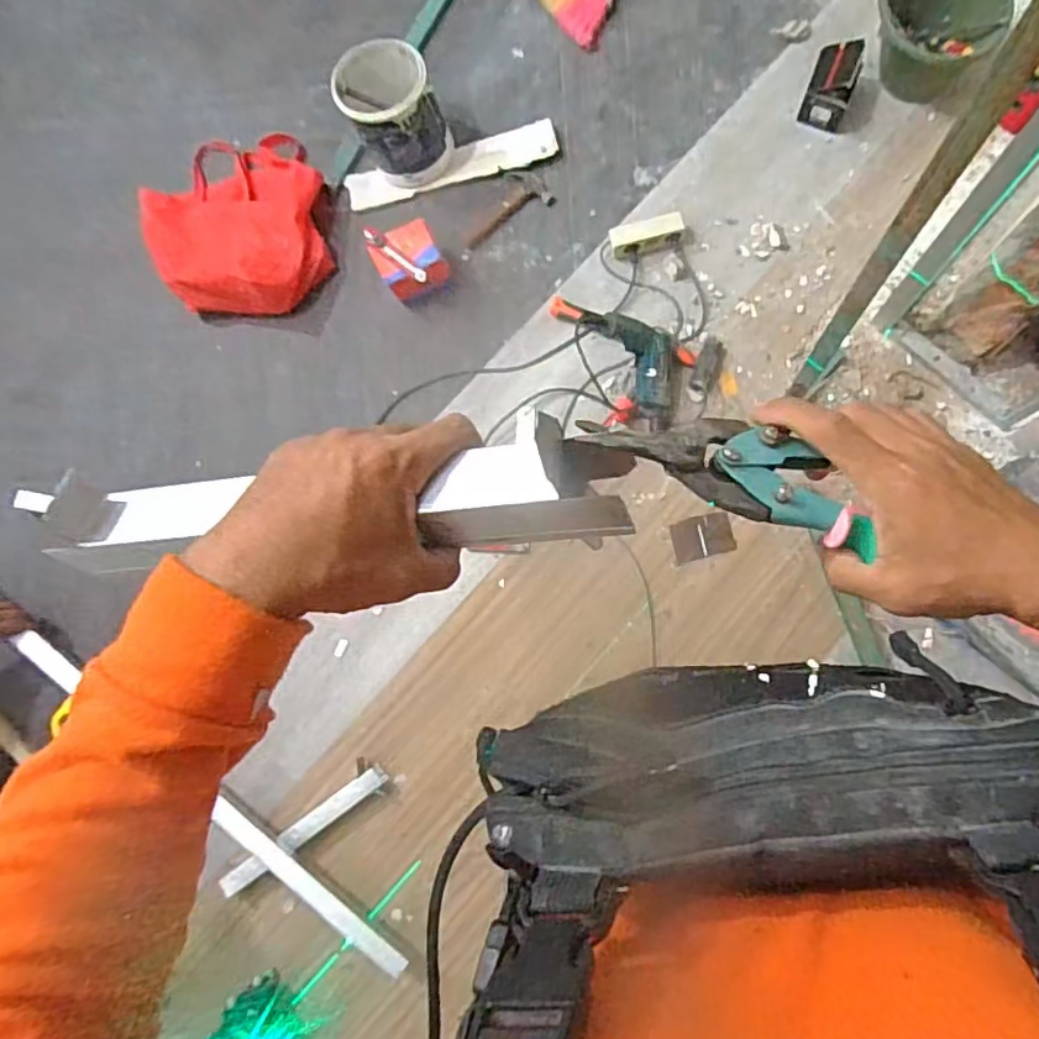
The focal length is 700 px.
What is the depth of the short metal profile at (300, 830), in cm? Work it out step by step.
Edge pixels: (218, 886), (383, 770)
Physical span ≈ 38.9 cm
Span in the image = sqrt((383 - 218)^2 + (886 - 770)^2) = 202 px
Depth = focal length * physical span / span in the image = 700 * 38.9 / 202 = 134.8 cm
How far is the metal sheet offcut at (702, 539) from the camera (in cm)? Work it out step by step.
Edge pixels: (671, 545), (732, 529)
Physical span ≈ 12.7 cm
Span in the image = sqrt((732 - 671)^2 + (545 - 529)^2) = 63 px
Depth = focal length * physical span / span in the image = 700 * 12.7 / 63 = 141.1 cm
